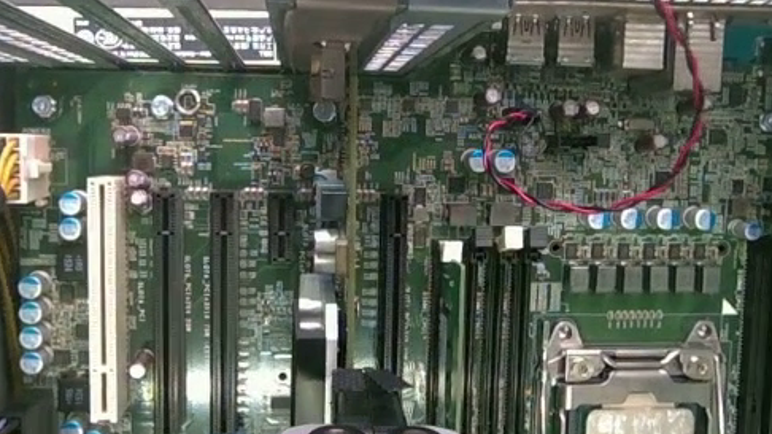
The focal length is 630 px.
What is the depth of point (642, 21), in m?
0.202
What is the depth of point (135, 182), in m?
0.219
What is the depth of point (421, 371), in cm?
23.4
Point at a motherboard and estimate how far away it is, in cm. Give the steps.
Pixel: (579, 331)
Edge pixels: (20, 264), (746, 280)
Span in the image = sqrt((746 - 20)**2 + (280 - 264)**2) = 726 px
True span ~ 27.4 cm
Distance from the camera = focal length * true span / span in the image = 630 * 27.4 / 726 = 23.8 cm
